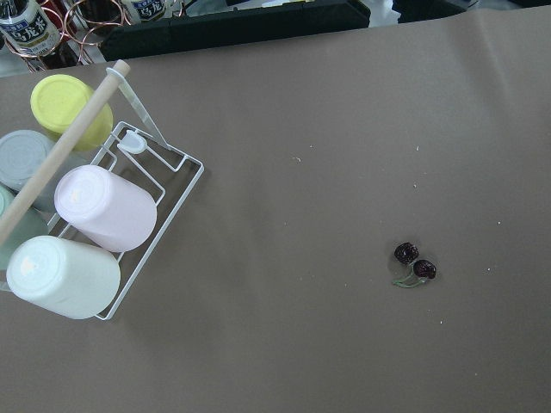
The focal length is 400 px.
point column 33, row 48 depth (from camera) (millimetres) = 557
the cup rack at column 162, row 228 distance to camera (millimetres) = 513
depth reading for point column 140, row 22 (millimetres) = 562
point column 473, row 364 distance to camera (millimetres) = 479
point column 307, row 260 distance from viewpoint (millimetres) = 508
point column 318, row 383 depth (millimetres) = 471
estimated depth of point column 38, row 335 (millimetres) = 479
true distance the cup rack at column 162, row 228 to point column 38, row 335 (millimetres) = 193
